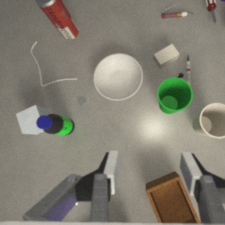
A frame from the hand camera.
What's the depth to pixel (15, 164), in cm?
49.7
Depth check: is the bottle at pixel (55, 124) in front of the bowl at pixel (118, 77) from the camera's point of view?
yes
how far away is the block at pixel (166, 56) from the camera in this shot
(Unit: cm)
43.2
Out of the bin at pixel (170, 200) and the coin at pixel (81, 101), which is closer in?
bin
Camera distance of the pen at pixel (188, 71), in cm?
43.2
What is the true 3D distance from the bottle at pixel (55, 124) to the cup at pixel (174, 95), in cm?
30.2
